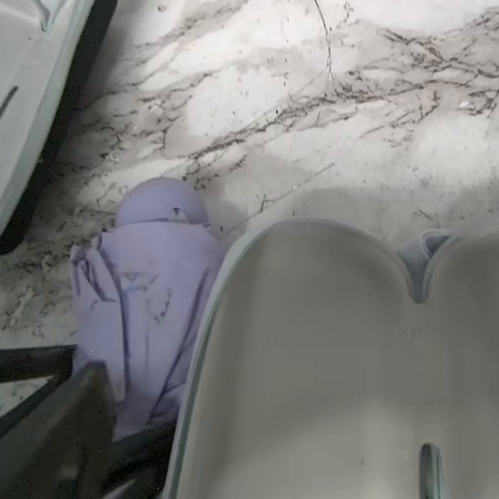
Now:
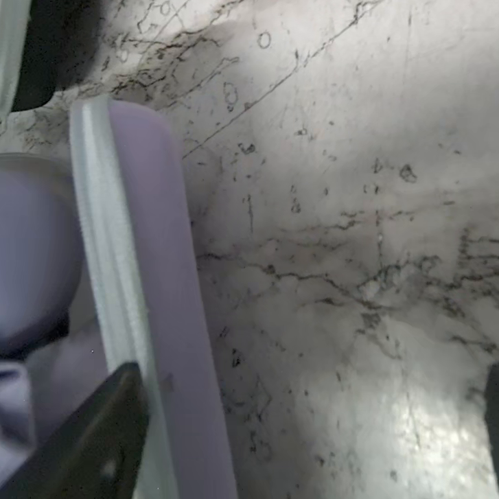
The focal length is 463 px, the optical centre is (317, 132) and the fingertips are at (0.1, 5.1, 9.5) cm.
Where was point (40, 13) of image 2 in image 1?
[31, 185]
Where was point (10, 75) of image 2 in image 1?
out of view
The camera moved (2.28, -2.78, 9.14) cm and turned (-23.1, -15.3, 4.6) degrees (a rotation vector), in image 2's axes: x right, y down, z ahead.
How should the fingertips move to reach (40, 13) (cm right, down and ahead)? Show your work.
In image 1: (31, 185)
Lens distortion: small
With the camera's turn undone = (31, 185) rotated by (23.1, 15.3, -4.6) degrees = (174, 15)
Shift in x = 174 − 40 = 134 px
Pixels from centre = 174 − 317 = -143 px
Depth = (focal length × move right − pixels from centre × move ahead) / shift = (463 × 2.28 − (-143) × 9.14) / 134 = (1055.64 − (-1307.02)) / 134 = 2362.66 / 134 = 17.6 cm
Right of the camera ≈ -10.5 cm
Down from the camera ≈ -4.2 cm
From the fingertips = (right, down, depth) − fingertips = (-10.5, -4.2, 17.6) − (0.1, 5.1, 9.5) = (-10.6, -9.3, 8.1) cm
Between the fingers? no
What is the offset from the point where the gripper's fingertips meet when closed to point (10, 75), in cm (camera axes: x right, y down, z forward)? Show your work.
In image 1: out of view, so can't triangulate
Depth ≈ 18.0 cm
Right of the camera ≈ -11.9 cm
Down from the camera ≈ -2.0 cm
From the fingertips = (right, down, depth) − fingertips = (-11.9, -2.0, 18.0) − (0.1, 5.1, 9.5) = (-12.0, -7.1, 8.5) cm
Between the fingers? no
